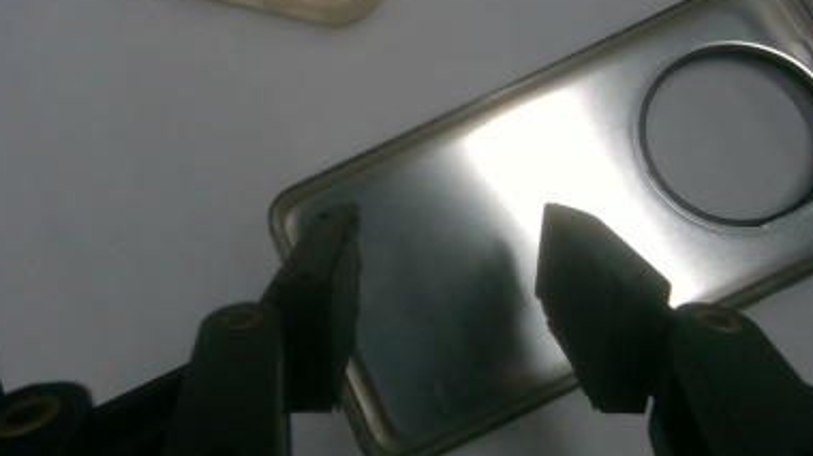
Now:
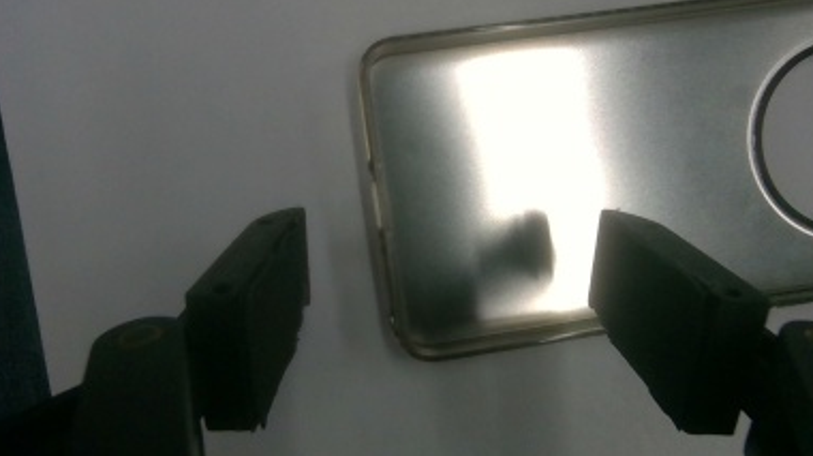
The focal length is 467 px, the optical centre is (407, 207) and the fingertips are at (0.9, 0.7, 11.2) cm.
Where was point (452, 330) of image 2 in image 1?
[429, 429]
